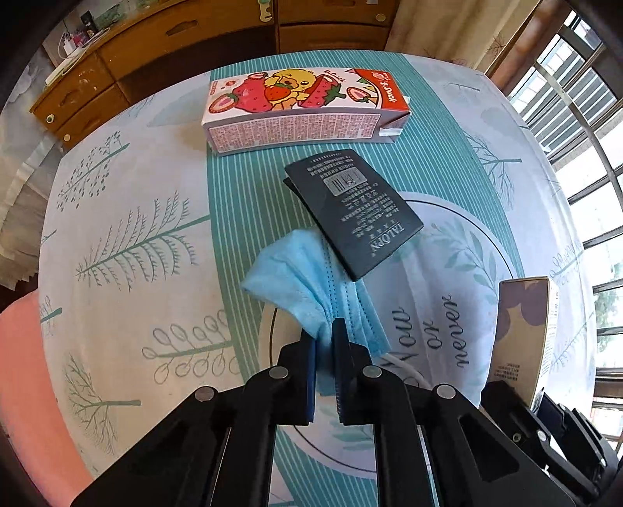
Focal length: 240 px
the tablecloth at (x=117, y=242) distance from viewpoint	13.6 centimeters
